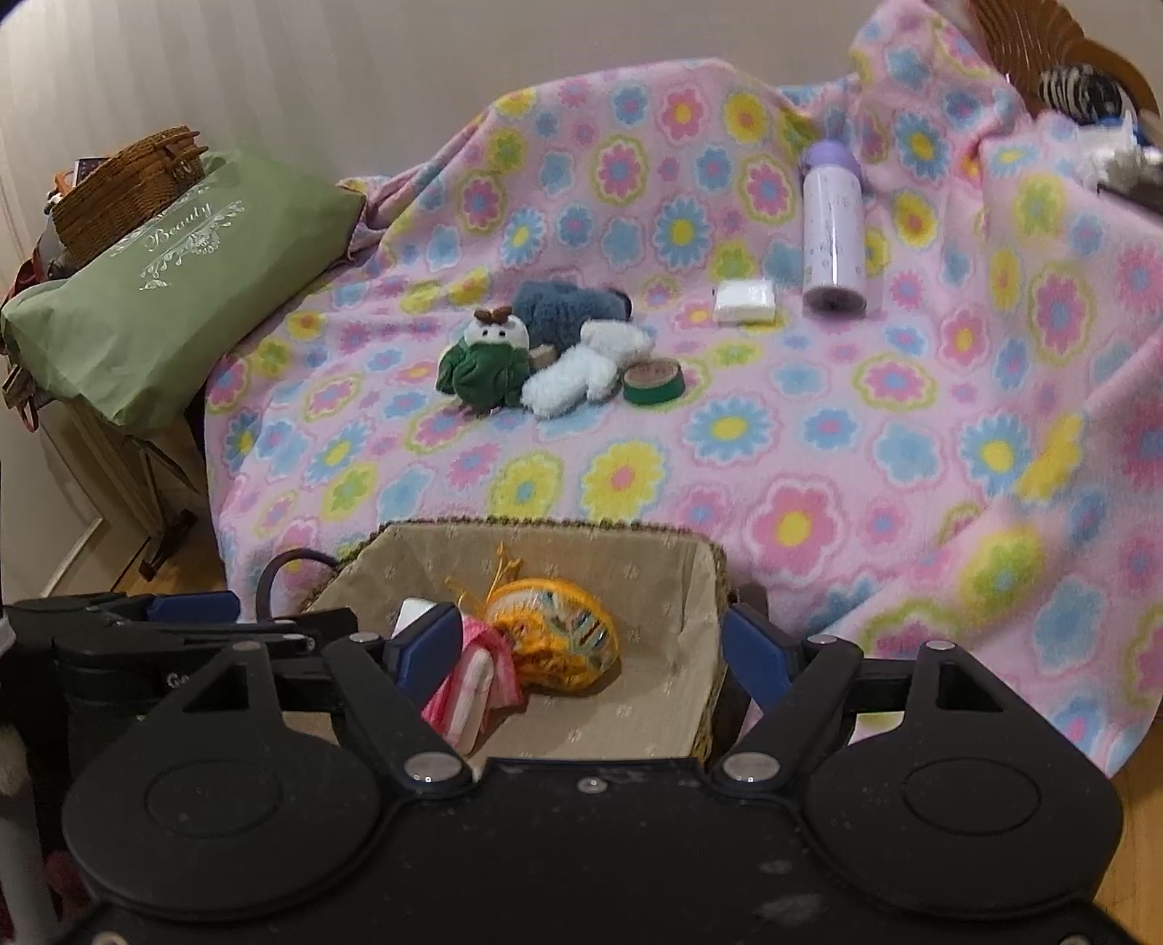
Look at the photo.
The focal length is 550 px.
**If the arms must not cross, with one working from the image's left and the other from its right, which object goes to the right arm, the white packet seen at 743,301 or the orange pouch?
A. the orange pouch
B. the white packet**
B

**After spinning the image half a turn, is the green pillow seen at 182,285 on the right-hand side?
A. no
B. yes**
B

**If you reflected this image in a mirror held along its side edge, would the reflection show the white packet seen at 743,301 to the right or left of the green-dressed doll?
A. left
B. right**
A

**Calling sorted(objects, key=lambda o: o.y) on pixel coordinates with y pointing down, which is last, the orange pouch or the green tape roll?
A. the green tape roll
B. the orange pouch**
B

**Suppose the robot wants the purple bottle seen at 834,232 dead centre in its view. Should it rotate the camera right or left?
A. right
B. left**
A

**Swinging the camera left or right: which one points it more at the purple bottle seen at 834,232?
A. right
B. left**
A

